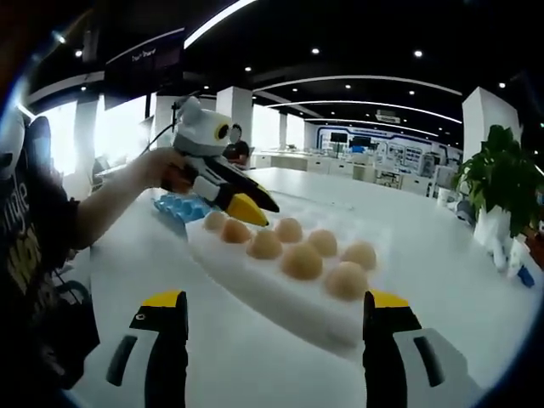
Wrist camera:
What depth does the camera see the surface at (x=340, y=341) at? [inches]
4.9
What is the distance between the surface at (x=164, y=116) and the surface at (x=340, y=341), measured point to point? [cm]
523.7
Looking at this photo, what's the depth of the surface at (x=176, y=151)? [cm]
21.9
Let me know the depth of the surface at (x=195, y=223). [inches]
11.0
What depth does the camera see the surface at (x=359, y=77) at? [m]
2.869
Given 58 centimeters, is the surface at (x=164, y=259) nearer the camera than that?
yes
